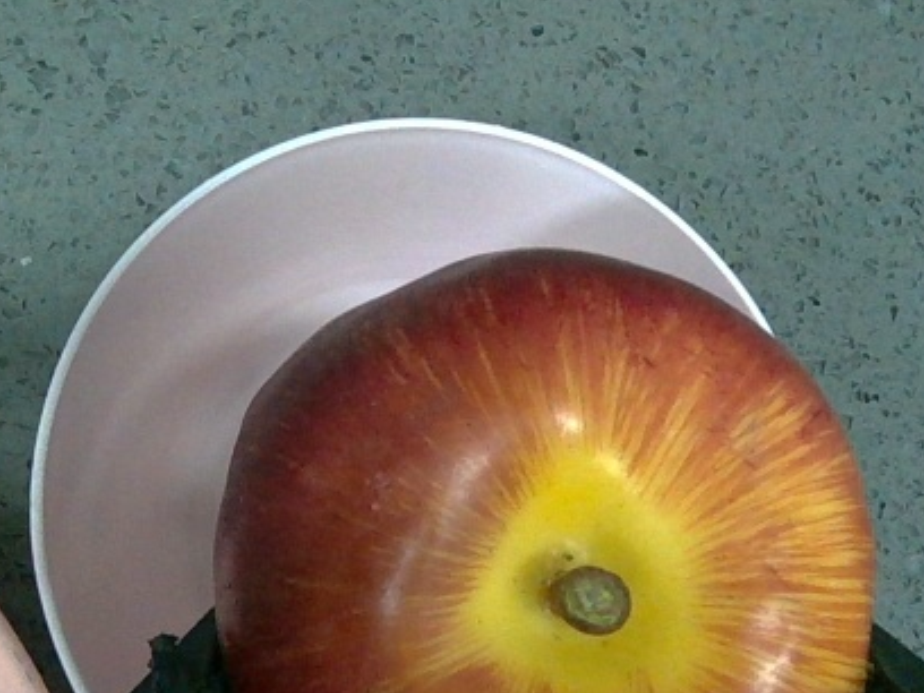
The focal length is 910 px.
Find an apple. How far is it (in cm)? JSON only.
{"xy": [544, 549], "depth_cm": 8.2}
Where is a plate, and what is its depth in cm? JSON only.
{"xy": [338, 216], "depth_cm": 15.1}
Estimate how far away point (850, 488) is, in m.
0.087
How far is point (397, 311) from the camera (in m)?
0.089
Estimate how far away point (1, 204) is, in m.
0.173
